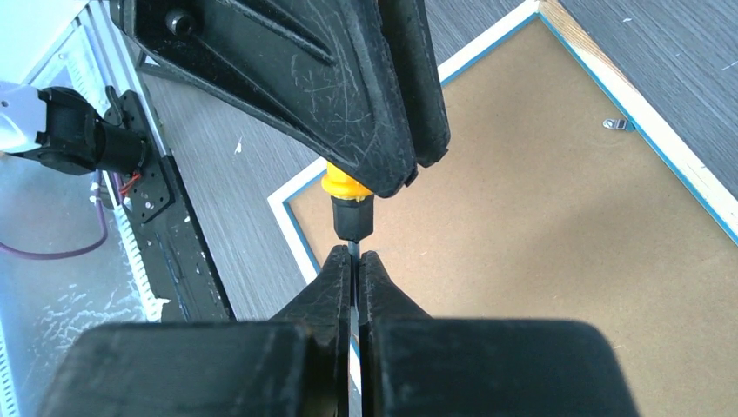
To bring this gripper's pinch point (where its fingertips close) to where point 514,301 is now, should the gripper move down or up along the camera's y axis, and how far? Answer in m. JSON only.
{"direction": "down", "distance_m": 0.058}

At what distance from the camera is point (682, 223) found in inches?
11.09

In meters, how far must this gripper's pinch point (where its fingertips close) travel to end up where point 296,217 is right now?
0.289

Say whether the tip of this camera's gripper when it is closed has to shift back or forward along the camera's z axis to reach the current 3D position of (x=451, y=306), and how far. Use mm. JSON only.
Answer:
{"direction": "forward", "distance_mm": 195}

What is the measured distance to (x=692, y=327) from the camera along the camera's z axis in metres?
0.273

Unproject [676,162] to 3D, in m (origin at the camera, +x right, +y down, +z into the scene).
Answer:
(0.239, -0.039, 0.285)

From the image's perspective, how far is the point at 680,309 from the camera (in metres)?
0.277

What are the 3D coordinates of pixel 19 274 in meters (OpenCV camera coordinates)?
(-0.594, 0.105, 0.641)

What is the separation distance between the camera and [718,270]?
0.889ft

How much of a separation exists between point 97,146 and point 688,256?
61.4 cm

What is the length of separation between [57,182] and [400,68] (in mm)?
737

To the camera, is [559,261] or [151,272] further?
[151,272]

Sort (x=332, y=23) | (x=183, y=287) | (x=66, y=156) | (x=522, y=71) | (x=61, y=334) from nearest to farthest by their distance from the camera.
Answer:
(x=332, y=23) → (x=522, y=71) → (x=66, y=156) → (x=183, y=287) → (x=61, y=334)

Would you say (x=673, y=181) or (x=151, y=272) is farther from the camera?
(x=151, y=272)

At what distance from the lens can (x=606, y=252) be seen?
29.9cm

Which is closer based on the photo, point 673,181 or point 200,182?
point 673,181

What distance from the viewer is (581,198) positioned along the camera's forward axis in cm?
31.0

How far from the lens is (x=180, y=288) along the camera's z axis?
0.488 meters

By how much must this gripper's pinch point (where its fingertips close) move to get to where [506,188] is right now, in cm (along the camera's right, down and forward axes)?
(12.9, -4.1, 18.6)

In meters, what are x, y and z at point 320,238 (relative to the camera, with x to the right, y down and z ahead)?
(-0.048, 0.028, 0.412)

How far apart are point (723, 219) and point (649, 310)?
0.274ft

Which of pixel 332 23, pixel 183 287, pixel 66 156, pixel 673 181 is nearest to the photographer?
pixel 332 23

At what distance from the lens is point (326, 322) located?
7.8cm

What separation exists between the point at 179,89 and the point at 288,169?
22.8 cm

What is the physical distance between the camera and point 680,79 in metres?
0.294

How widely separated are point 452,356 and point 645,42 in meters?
0.386

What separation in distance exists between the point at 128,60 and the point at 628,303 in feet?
2.315
